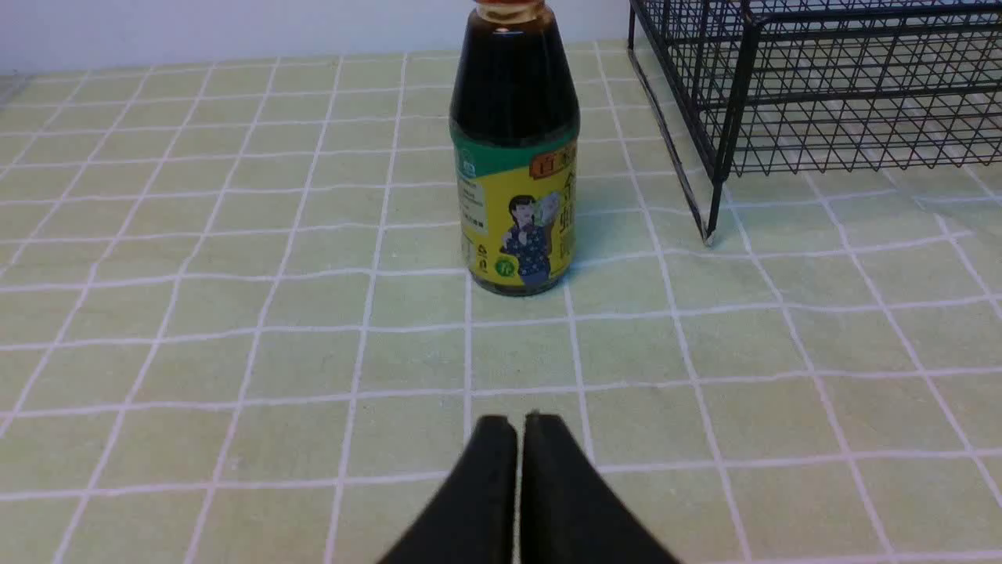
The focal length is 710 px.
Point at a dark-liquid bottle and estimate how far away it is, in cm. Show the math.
Location: (517, 157)
Edge pixels: (454, 148), (576, 148)
Span in the image = 576 - 454 = 122 px
Real span ≈ 5.2 cm
Depth = focal length · real span / span in the image = 710 · 5.2 / 122 = 30.3 cm
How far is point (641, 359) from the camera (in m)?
0.311
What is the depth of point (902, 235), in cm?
36.5
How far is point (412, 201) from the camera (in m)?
0.404
